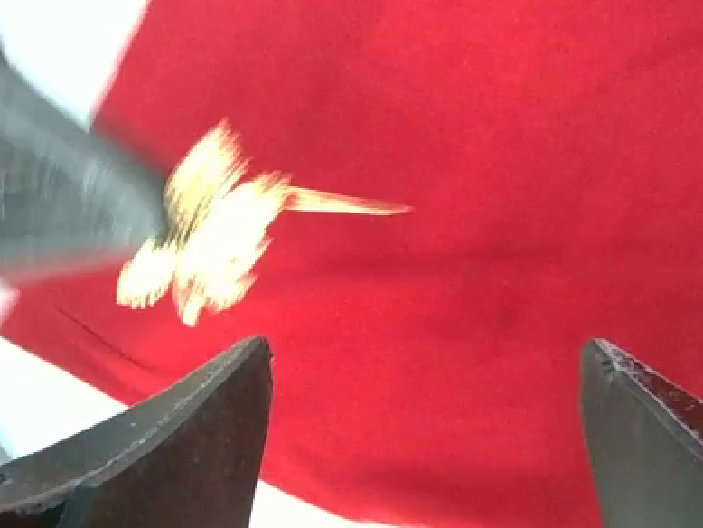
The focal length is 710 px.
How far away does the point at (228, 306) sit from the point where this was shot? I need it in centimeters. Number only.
39.9
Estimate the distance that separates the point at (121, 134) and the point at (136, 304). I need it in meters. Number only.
0.120
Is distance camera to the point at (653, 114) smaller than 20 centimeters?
No
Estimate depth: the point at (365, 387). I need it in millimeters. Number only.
344
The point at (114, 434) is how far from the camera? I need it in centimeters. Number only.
9.7
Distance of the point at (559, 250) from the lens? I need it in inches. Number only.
12.2
